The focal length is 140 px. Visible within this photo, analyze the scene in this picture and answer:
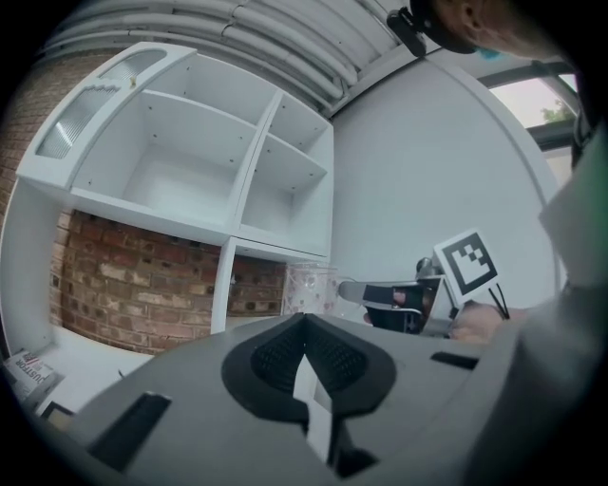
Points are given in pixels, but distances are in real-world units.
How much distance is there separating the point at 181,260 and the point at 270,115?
603 mm

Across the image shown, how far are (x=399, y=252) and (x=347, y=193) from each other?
0.51 metres

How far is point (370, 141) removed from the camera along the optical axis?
0.80 meters

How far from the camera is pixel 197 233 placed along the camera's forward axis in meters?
0.30

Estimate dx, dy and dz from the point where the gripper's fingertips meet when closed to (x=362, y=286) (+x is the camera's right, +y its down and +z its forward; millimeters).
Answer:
(65, 1, 60)

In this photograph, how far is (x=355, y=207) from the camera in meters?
0.82

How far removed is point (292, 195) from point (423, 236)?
632 mm

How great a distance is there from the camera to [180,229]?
11.00 inches

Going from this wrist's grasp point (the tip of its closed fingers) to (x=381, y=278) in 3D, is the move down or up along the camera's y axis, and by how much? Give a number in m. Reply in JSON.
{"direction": "down", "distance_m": 0.115}

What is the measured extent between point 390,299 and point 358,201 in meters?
0.77

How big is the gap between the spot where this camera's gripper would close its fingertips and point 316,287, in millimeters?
77

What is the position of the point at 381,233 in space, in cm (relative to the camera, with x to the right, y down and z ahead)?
(38.5, -4.5, 66.5)

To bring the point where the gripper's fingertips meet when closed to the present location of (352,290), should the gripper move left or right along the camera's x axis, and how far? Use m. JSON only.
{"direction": "right", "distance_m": 0.057}

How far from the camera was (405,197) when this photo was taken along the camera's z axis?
598 mm

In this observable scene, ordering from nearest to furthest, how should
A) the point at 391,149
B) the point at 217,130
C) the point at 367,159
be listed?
1. the point at 217,130
2. the point at 391,149
3. the point at 367,159

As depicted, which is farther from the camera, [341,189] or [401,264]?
[341,189]

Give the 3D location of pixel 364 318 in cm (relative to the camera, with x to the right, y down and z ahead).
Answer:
(9.4, 11.9, 20.1)

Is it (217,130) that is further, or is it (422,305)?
(217,130)

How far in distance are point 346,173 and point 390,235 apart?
1.845ft

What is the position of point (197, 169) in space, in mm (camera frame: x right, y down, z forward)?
(-408, -281, 437)

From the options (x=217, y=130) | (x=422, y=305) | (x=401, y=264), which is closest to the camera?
(x=422, y=305)

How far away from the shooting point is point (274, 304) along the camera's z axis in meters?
0.64

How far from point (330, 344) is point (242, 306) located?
1.960ft

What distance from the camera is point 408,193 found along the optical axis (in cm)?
58.8

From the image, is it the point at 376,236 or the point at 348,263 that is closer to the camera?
the point at 376,236

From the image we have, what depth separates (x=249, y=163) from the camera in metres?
0.33

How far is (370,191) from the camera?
754mm
